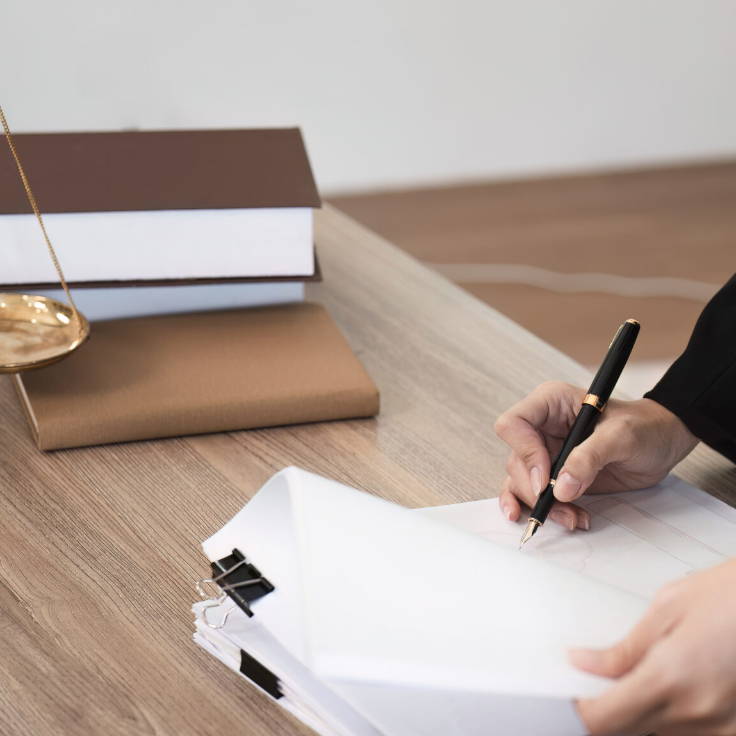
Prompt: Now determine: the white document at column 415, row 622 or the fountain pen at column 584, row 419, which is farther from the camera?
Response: fountain pen

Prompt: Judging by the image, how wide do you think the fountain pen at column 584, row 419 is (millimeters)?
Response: 11

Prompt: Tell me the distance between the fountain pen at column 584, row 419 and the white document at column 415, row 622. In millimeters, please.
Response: 244

